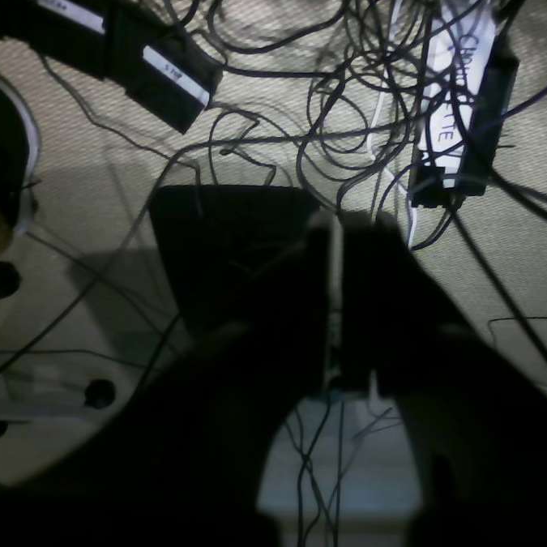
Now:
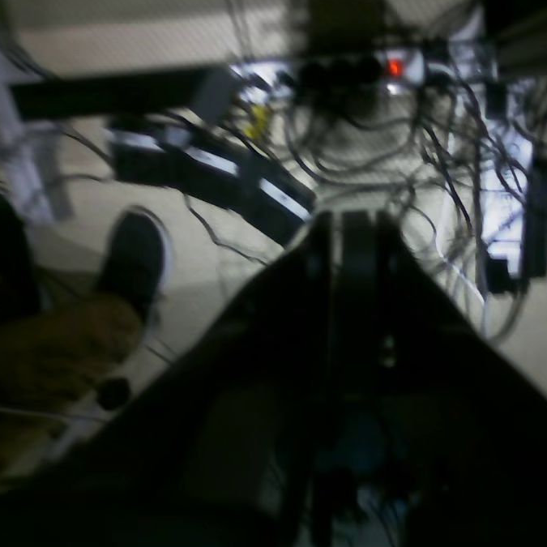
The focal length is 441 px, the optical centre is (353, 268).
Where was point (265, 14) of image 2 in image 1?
out of view
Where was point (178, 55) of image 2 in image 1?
out of view
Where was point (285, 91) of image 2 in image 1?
out of view
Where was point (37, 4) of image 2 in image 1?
out of view
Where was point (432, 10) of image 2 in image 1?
out of view
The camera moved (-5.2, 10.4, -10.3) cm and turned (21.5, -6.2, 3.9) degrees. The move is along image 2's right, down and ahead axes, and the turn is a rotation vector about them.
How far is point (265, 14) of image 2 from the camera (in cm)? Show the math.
Match in image 1: out of view, so can't triangulate
Depth by eye ≈ 62.1 cm
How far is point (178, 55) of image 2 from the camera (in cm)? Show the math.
Match in image 1: out of view, so can't triangulate
Depth by eye ≈ 65.4 cm
